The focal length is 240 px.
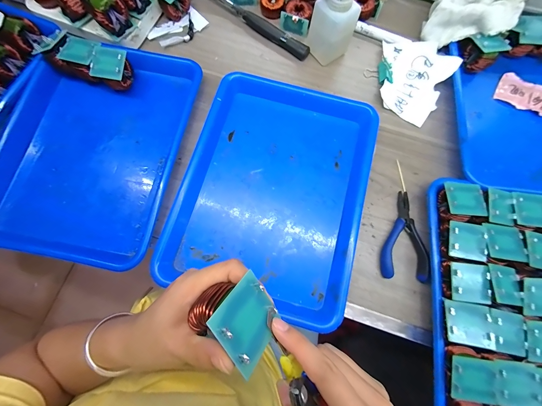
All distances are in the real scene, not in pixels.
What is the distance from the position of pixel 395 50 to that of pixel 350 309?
44.4 centimetres

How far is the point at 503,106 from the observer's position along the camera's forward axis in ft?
1.338

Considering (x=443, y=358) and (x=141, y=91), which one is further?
(x=141, y=91)

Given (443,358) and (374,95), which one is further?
(374,95)

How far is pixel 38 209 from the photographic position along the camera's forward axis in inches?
13.50

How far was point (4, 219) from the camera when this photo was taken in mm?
337

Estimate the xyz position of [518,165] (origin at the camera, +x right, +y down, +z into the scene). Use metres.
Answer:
(0.403, -0.061, 0.385)

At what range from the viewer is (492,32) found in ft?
1.244

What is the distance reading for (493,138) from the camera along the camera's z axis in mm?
398

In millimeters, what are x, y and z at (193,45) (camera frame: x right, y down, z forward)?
(-139, -283, 426)

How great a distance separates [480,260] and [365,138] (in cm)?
21.8

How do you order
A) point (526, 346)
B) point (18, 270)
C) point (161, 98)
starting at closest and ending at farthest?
1. point (526, 346)
2. point (161, 98)
3. point (18, 270)

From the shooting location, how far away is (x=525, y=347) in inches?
10.70

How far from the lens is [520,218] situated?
1.009ft

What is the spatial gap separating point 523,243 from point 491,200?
0.066 metres

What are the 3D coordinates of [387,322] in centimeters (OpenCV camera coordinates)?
(15.6, 16.1, 31.8)

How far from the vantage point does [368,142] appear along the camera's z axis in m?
0.356

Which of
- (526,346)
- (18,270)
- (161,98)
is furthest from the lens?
(18,270)

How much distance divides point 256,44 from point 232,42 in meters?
0.043

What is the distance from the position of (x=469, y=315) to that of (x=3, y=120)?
679mm

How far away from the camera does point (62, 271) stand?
41.03 inches

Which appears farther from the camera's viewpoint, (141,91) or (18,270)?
(18,270)

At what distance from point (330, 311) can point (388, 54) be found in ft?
1.447
